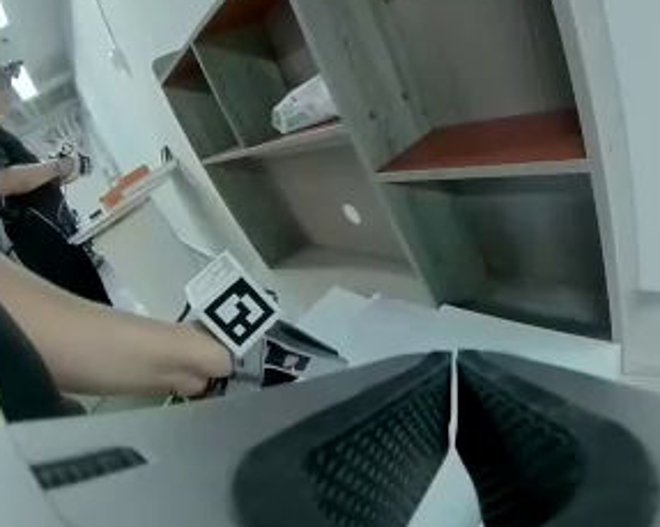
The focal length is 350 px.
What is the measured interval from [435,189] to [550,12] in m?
0.274

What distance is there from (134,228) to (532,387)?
1.547 m

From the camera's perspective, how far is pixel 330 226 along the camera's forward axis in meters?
0.887

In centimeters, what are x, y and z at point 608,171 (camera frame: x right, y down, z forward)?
(20.2, -6.1, 19.4)

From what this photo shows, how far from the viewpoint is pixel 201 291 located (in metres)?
0.380

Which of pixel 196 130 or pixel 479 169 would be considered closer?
pixel 479 169

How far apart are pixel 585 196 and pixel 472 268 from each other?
231mm

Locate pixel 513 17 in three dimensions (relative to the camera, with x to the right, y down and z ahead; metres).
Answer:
(0.173, -0.247, 0.256)

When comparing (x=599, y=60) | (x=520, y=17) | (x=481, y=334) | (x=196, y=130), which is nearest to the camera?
(x=599, y=60)

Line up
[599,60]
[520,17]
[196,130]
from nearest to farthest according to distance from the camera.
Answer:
[599,60]
[520,17]
[196,130]

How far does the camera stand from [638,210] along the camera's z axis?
289 millimetres

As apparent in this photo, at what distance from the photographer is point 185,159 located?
152.4 cm

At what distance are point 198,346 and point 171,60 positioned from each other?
72.5cm

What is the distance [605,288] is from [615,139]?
27.8cm

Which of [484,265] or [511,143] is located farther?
[484,265]

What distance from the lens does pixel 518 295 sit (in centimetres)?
49.7

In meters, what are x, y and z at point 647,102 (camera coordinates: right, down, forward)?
(0.294, -0.144, 0.211)

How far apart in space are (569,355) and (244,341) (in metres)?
0.339

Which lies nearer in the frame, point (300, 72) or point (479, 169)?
point (479, 169)

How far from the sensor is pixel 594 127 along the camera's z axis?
0.569ft

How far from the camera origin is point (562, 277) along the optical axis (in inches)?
17.55

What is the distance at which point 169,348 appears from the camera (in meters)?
0.380

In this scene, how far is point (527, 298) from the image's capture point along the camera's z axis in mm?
482
